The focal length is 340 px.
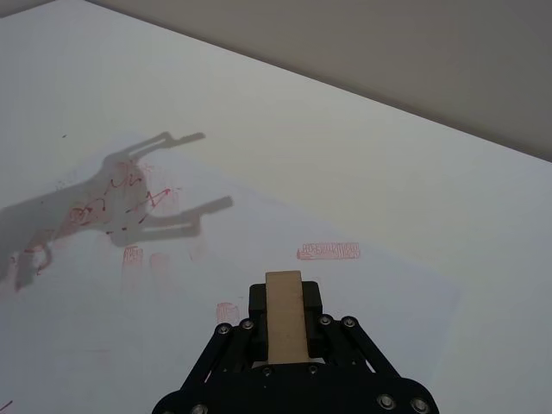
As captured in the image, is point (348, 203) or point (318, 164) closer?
point (348, 203)

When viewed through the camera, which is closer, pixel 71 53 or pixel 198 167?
pixel 198 167

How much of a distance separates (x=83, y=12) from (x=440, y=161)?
518 millimetres

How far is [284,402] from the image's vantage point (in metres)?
0.097

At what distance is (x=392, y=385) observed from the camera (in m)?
0.101

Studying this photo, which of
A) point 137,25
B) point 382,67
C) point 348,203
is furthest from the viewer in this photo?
point 137,25

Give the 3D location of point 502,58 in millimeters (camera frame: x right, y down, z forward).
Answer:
(163, -107, 241)

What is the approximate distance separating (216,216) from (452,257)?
158mm

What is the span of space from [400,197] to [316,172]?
0.214 feet

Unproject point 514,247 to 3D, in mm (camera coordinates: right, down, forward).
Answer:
(153, 25, 214)

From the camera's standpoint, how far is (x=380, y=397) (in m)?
0.097

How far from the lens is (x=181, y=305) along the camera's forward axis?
202 millimetres

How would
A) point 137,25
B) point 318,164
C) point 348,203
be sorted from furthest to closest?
1. point 137,25
2. point 318,164
3. point 348,203

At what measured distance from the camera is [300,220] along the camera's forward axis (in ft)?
0.773

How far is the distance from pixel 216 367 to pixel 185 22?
0.429 metres

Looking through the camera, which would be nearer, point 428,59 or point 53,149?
point 428,59

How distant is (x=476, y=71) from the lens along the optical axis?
0.845ft

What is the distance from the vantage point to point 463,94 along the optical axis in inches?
10.82

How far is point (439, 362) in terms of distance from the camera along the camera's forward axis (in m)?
0.174

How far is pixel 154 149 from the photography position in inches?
11.63

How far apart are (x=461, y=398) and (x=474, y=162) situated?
6.79 inches

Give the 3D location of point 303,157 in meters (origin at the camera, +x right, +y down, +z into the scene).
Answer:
(0.023, -0.040, 0.275)

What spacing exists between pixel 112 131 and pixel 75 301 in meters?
0.170
